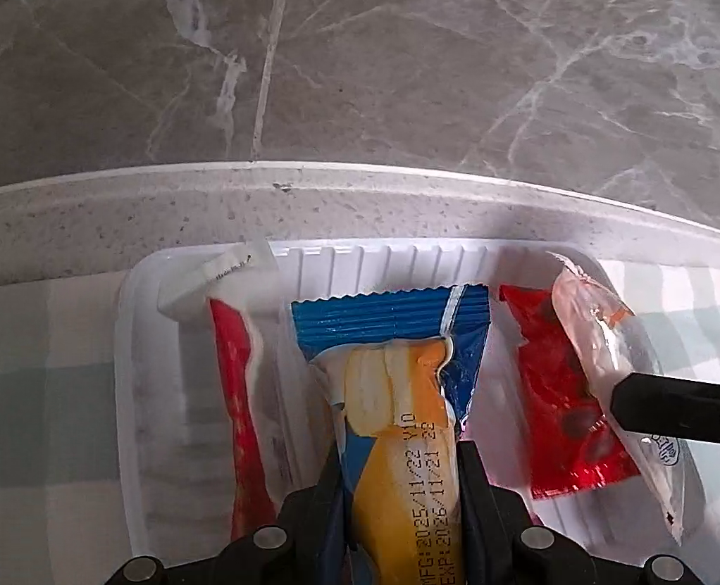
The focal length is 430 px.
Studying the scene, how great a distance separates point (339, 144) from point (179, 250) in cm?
8.5

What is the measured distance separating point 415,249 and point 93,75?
0.172m

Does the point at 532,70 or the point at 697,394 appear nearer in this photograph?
the point at 697,394

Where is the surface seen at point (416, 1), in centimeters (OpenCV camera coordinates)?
(1.8, -11.1, 13.7)

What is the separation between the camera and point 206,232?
7.55 inches

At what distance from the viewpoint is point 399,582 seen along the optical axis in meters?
0.080

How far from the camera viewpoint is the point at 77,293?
18.2cm

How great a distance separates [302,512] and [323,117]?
152mm

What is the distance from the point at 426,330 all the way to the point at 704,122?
0.831ft

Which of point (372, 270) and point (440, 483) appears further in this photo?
point (372, 270)

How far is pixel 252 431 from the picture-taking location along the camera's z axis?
13.1cm

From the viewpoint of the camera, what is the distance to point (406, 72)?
16.4 cm

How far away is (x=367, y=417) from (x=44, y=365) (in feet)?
0.532

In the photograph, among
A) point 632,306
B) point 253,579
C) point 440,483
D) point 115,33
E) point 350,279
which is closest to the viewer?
point 253,579

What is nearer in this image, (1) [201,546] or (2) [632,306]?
(1) [201,546]

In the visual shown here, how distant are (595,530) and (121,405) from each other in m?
0.231

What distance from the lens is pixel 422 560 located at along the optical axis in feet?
0.268

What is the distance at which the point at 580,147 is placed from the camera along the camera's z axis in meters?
0.216

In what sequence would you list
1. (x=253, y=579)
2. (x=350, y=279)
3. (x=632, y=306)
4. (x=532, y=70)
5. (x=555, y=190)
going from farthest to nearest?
(x=632, y=306) > (x=555, y=190) > (x=350, y=279) > (x=532, y=70) > (x=253, y=579)

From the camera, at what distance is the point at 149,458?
136 millimetres

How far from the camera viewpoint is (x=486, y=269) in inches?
9.60

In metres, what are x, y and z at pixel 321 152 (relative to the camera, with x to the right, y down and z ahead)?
(-0.018, -0.064, 0.192)

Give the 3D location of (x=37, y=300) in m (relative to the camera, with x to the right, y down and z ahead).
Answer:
(-0.159, -0.002, 0.172)
